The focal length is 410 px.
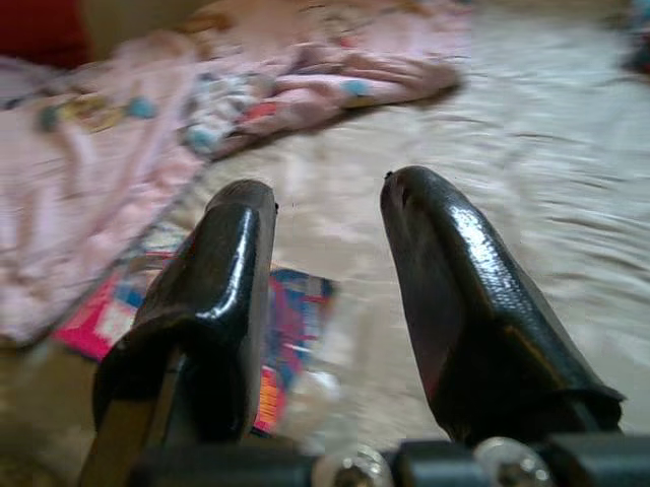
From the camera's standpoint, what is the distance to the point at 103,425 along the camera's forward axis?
0.204 feet

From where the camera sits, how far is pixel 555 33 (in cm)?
93.3

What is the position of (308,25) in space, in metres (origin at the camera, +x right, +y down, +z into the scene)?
(-0.037, -0.479, 0.903)

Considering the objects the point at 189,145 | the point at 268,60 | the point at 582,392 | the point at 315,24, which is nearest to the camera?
the point at 582,392

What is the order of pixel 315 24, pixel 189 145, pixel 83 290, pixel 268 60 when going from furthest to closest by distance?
pixel 315 24, pixel 268 60, pixel 189 145, pixel 83 290

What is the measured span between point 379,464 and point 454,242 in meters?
0.034

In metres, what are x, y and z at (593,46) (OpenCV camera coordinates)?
(0.582, -0.424, 0.880)

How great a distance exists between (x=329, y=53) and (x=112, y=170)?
42.3 centimetres

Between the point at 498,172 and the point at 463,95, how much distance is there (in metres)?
0.238

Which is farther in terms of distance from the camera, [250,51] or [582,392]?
[250,51]

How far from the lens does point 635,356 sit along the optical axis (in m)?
0.349

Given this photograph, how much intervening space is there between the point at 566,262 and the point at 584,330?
0.284ft

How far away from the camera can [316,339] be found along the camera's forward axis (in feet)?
1.109

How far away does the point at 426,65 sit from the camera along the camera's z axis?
690mm

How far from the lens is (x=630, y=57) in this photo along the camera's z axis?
2.653ft

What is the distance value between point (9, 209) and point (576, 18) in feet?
4.005

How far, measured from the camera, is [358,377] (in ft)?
1.060

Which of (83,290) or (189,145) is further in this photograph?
(189,145)

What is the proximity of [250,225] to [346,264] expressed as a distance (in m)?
0.346

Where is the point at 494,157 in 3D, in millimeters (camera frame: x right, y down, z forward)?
(238, -118, 573)

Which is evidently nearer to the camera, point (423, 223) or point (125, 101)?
point (423, 223)

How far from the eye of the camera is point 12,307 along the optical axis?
348 millimetres

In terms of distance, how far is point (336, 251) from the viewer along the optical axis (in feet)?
1.404
